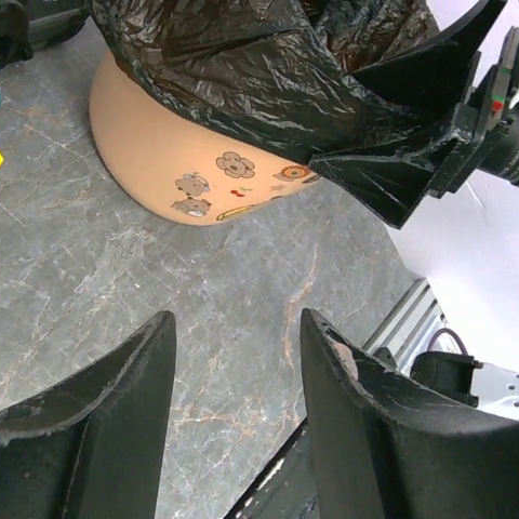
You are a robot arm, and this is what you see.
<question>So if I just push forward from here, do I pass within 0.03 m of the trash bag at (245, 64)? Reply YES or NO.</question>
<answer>YES</answer>
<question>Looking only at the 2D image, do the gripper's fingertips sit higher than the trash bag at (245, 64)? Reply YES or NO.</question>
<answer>NO</answer>
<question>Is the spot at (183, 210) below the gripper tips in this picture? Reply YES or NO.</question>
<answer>NO</answer>
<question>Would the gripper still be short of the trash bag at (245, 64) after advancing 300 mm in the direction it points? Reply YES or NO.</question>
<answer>NO</answer>
